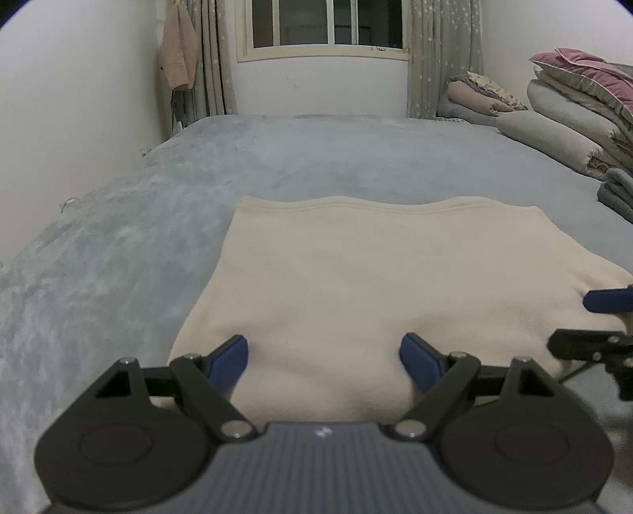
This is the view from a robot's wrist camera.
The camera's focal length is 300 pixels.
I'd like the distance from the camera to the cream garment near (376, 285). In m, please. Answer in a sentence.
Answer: The cream garment near (376, 285) sits 0.204 m from the camera.
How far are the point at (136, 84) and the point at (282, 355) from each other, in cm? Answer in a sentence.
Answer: The point at (282, 355) lies at a distance from the point at (136, 84) of about 222.0 cm.
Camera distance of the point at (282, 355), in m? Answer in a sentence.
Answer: In camera coordinates, the point at (282, 355) has a depth of 0.155 m.
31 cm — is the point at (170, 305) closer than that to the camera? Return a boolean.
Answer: True
